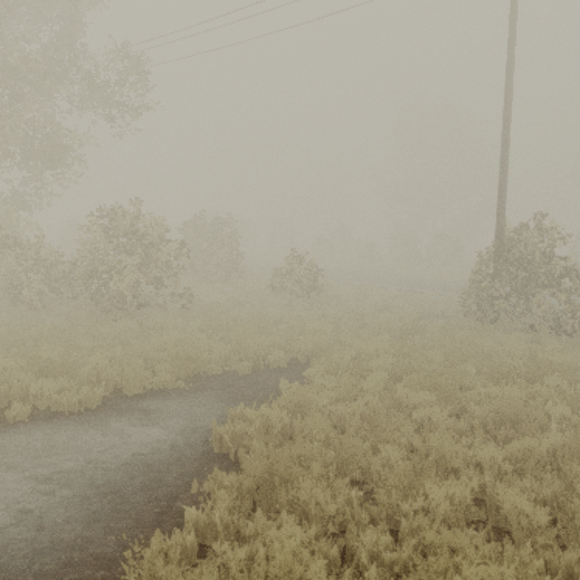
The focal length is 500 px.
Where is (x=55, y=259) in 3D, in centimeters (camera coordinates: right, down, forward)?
(-711, -96, 1544)

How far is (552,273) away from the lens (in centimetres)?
1405

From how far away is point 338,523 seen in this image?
541 centimetres

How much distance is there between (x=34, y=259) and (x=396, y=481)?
13.4 m

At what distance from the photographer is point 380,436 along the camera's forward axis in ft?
22.8

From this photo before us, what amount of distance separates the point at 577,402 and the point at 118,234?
478 inches

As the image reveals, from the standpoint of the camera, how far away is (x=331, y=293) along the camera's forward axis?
18.7 meters

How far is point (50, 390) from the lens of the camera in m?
8.57

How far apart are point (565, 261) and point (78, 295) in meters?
14.6

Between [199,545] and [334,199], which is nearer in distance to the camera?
[199,545]

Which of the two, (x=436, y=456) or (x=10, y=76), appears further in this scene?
(x=10, y=76)

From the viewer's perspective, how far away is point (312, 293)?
19464 millimetres

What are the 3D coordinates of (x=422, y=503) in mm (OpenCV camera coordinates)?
(1355, 2150, 5090)

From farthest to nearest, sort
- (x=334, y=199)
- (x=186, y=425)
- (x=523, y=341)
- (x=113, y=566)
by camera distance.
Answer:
(x=334, y=199) > (x=523, y=341) > (x=186, y=425) > (x=113, y=566)

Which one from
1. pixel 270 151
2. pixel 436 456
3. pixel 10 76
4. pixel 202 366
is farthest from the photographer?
pixel 270 151

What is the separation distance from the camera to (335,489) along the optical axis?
16.8 feet

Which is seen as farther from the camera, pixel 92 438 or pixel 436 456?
pixel 92 438

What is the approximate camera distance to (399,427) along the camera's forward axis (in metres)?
7.58

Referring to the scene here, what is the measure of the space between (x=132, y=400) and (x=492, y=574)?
683cm

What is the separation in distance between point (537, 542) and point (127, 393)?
22.7 feet

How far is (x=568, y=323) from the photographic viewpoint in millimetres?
14036
